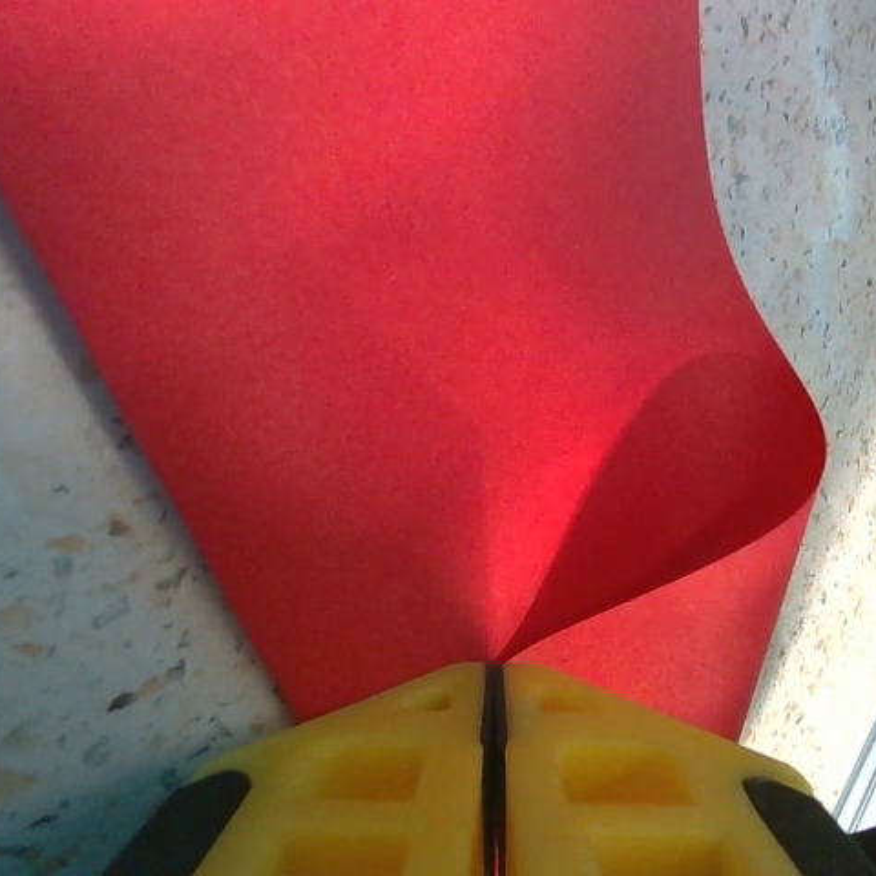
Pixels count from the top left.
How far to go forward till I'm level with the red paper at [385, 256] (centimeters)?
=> 0.9
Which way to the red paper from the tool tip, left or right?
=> left
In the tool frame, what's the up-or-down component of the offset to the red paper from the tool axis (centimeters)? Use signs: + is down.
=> -5.6
